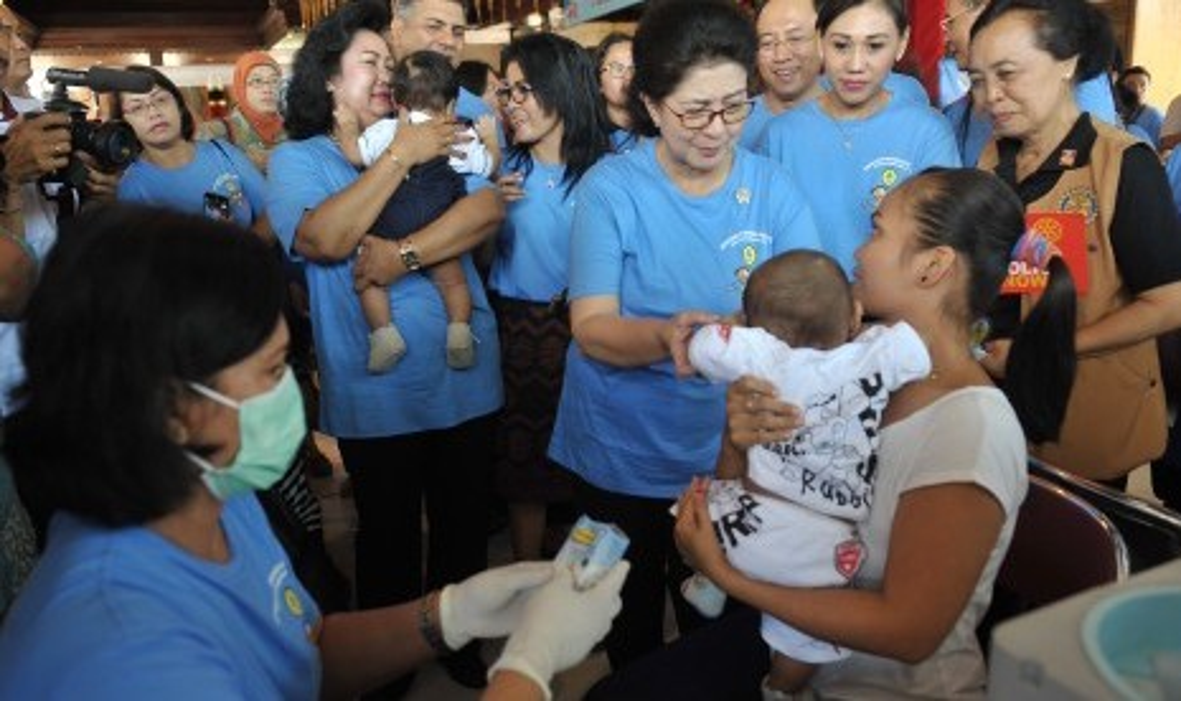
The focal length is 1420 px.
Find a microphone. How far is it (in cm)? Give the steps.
Position in the image: (102, 80)
Edge pixels: (46, 74), (153, 82)
Size in pixels = sqrt((153 - 46)**2 + (82 - 74)**2) = 107 px
Physical size ~ 18.9 cm
Distance from the camera = focal length * physical size / size in pixels = 1420 * 18.9 / 107 = 250.8 cm
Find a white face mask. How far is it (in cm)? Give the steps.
Position in the image: (257, 438)
Edge pixels: (222, 499), (293, 374)
Size in pixels = sqrt((293 - 222)**2 + (499 - 374)**2) = 144 px
Physical size ~ 15.3 cm
Distance from the camera = focal length * physical size / size in pixels = 1420 * 15.3 / 144 = 150.9 cm
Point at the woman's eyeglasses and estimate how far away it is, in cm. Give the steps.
Position in the image: (709, 115)
Edge pixels: (676, 118), (753, 107)
Size in pixels = sqrt((753 - 676)**2 + (118 - 107)**2) = 78 px
Physical size ~ 10.8 cm
Distance from the camera = focal length * physical size / size in pixels = 1420 * 10.8 / 78 = 196.6 cm
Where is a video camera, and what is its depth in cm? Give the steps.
Position in the image: (95, 133)
Edge pixels: (85, 184), (97, 67)
Size in pixels = sqrt((97 - 85)**2 + (184 - 67)**2) = 118 px
Physical size ~ 21.3 cm
Distance from the camera = focal length * physical size / size in pixels = 1420 * 21.3 / 118 = 256.3 cm
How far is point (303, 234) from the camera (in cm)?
226.7
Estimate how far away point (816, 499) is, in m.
1.697
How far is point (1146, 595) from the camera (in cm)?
121.6
